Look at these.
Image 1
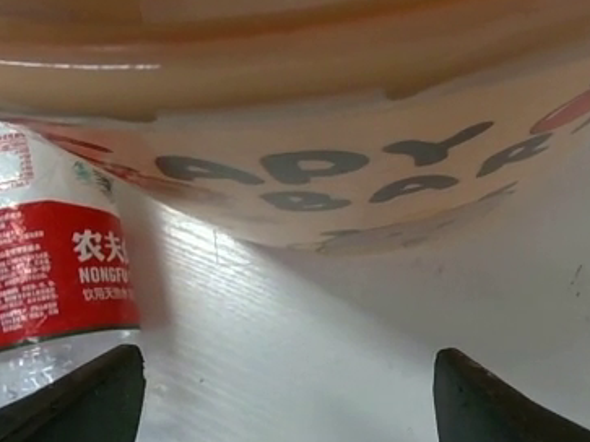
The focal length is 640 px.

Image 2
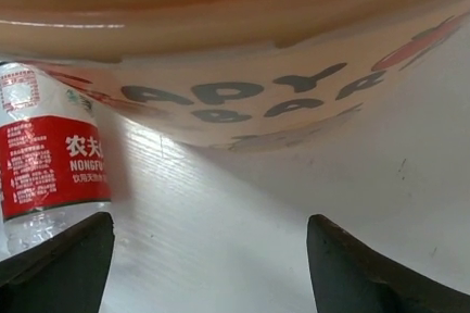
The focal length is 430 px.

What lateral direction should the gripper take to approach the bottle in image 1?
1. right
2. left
2. left

